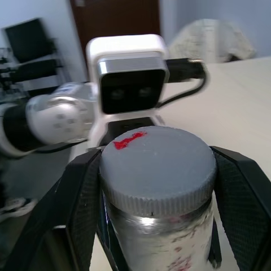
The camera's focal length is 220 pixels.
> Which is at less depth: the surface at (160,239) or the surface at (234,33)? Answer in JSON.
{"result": "surface at (160,239)"}
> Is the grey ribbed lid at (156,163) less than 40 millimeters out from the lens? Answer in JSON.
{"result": false}
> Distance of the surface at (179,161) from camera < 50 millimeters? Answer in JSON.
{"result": false}
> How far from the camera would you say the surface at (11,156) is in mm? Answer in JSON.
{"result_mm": 275}
